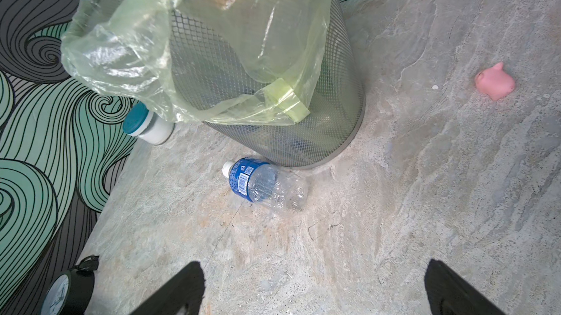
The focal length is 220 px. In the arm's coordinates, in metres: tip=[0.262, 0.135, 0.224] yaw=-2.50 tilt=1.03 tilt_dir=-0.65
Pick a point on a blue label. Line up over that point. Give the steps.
Blue label: at (248, 164)
Where the gripper would land: (387, 276)
Error right in the image ≈ -0.181 m
Error up in the image ≈ 0.147 m
Image right, in the arm's axes = (cos(yaw), sin(yaw)) = (cos(-2.50), sin(-2.50)) = (-0.801, -0.598)
Image up, in the arm's axes = (-sin(yaw), cos(yaw)) = (0.598, -0.801)
Move = error right · image right + error up · image up = -0.181 · (-0.801, -0.598) + 0.147 · (0.598, -0.801) = (0.233, -0.010) m
New position = tip + move = (0.262, 0.135) + (0.233, -0.010) = (0.495, 0.125) m
Distance to move = √(0.233² + (-0.010)²) = 0.233 m
Already lined up (within 0.02 m)? 0.233 ≥ 0.02, so no
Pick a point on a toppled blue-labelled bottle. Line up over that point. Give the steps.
Toppled blue-labelled bottle: at (272, 186)
Where the gripper would land: (387, 276)
Error right in the image ≈ -0.133 m
Error up in the image ≈ 0.106 m
Image right, in the arm's axes = (cos(yaw), sin(yaw)) = (cos(-2.50), sin(-2.50)) = (-0.801, -0.598)
Image up, in the arm's axes = (-sin(yaw), cos(yaw)) = (0.598, -0.801)
Move = error right · image right + error up · image up = -0.133 · (-0.801, -0.598) + 0.106 · (0.598, -0.801) = (0.170, -0.005) m
New position = tip + move = (0.262, 0.135) + (0.170, -0.005) = (0.432, 0.130) m
Distance to move = √(0.170² + (-0.005)²) = 0.170 m
Already lined up (within 0.02 m)? 0.170 ≥ 0.02, so no
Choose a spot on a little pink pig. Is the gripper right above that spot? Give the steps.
Little pink pig: at (494, 83)
Where the gripper would land: (387, 276)
Error right in the image ≈ 0.166 m
Error up in the image ≈ 0.198 m
Image right, in the arm's axes = (cos(yaw), sin(yaw)) = (cos(-2.50), sin(-2.50)) = (-0.801, -0.598)
Image up, in the arm's axes = (-sin(yaw), cos(yaw)) = (0.598, -0.801)
Move = error right · image right + error up · image up = 0.166 · (-0.801, -0.598) + 0.198 · (0.598, -0.801) = (-0.015, -0.258) m
New position = tip + move = (0.262, 0.135) + (-0.015, -0.258) = (0.247, -0.123) m
Distance to move = √((-0.015)² + (-0.258)²) = 0.258 m
Lined up (within 0.02 m)? 0.258 ≥ 0.02, so no
